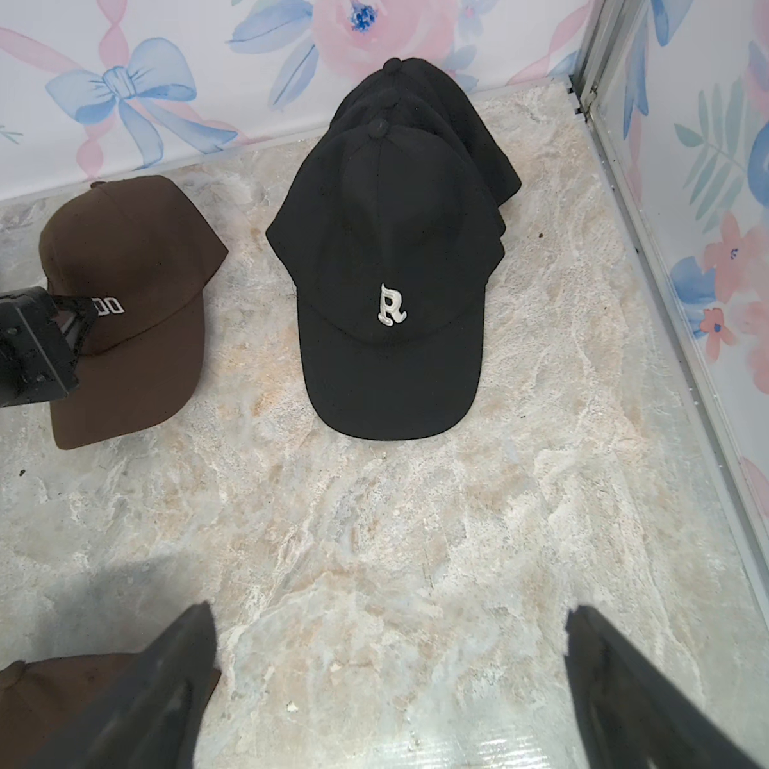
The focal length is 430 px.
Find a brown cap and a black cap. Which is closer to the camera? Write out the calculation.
Brown cap: pixel (131, 249), depth ≈ 38.6 cm
Black cap: pixel (383, 233), depth ≈ 32.3 cm
Compare the depths: 32.3 < 38.6
Answer: black cap
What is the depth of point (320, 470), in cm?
39.4
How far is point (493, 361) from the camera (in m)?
0.411
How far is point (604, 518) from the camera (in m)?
0.365
